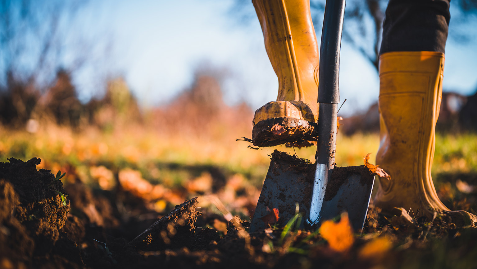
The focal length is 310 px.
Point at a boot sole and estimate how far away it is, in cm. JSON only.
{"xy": [284, 132], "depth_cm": 56.6}
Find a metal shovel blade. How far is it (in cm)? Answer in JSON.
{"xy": [300, 188], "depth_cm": 64.0}
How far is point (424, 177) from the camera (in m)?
0.697
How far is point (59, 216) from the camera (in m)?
0.540
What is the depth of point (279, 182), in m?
0.654
